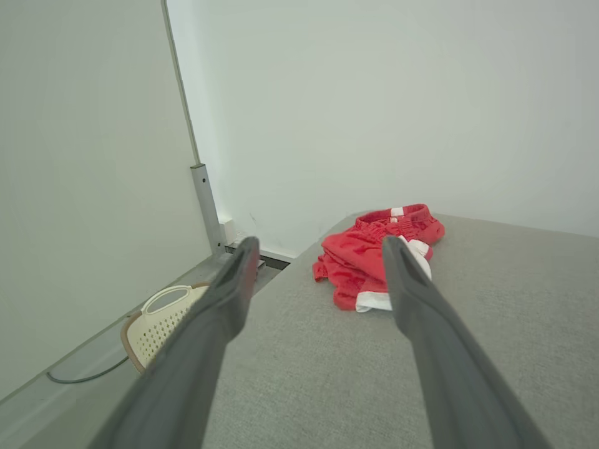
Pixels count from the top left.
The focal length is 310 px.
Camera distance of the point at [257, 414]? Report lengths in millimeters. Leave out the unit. 242
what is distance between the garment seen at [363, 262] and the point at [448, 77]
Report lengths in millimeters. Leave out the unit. 471
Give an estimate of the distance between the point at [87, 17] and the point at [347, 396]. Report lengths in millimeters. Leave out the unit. 845
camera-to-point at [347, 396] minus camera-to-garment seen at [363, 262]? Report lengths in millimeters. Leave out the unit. -86
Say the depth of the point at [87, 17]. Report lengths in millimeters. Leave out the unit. 638
